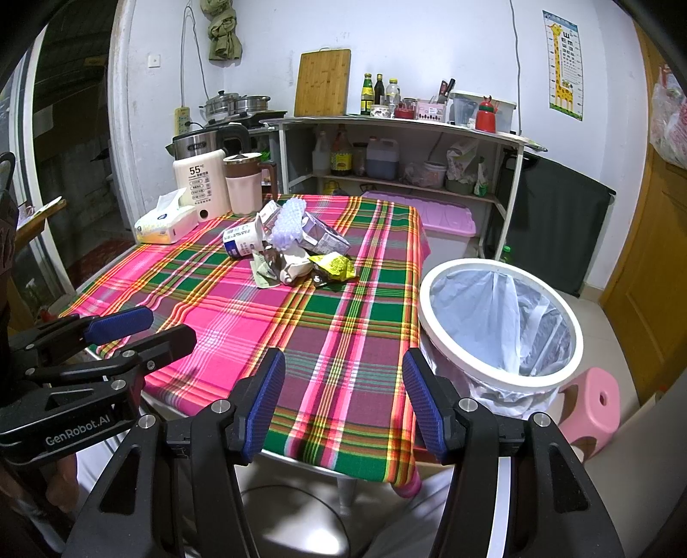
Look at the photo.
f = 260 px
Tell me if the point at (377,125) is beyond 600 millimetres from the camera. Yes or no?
yes
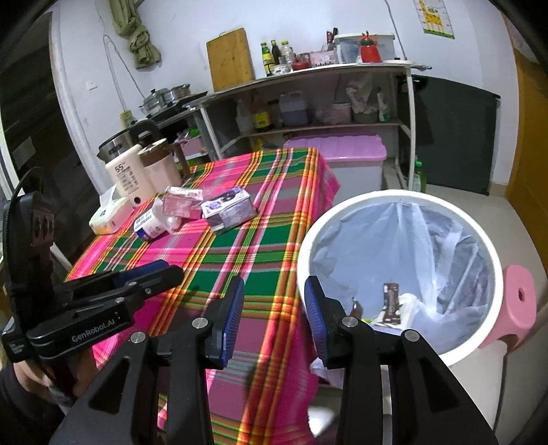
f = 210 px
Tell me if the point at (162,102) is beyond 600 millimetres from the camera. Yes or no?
yes
